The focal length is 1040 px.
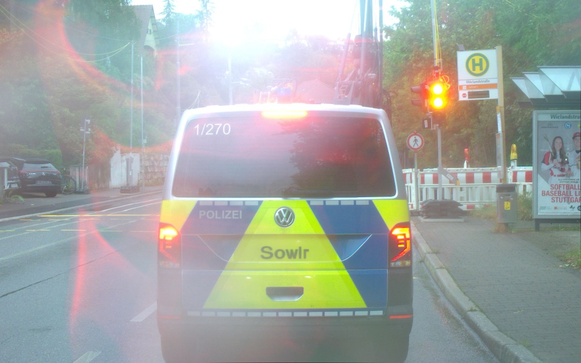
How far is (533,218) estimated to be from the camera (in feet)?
72.7

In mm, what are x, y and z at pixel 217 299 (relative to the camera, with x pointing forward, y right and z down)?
(7009, -479, 813)

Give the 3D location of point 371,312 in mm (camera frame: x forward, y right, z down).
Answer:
(7010, 563, 903)

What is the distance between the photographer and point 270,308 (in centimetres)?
696

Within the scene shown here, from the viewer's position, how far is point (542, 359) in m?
7.54

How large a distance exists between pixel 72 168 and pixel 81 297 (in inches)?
1188

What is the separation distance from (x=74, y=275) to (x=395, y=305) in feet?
25.1

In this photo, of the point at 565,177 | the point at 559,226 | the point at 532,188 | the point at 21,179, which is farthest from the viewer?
the point at 21,179

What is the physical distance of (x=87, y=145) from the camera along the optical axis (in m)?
42.4

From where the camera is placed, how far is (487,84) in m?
19.1

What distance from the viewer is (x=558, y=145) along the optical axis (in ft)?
62.2

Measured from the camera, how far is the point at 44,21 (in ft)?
149

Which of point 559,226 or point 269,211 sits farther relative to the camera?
point 559,226

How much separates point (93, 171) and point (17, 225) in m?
17.2

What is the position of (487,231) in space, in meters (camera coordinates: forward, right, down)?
(19.53, 3.75, 1.00)

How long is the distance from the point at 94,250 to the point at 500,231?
746 cm

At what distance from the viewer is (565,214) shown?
1901 centimetres

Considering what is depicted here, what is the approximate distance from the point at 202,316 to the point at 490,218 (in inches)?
662

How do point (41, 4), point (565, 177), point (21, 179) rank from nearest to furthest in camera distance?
point (565, 177) < point (21, 179) < point (41, 4)

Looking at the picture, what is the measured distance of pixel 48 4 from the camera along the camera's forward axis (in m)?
45.3

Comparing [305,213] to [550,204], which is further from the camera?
[550,204]

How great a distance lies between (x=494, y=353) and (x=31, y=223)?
55.6ft

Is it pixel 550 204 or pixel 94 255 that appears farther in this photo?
pixel 550 204
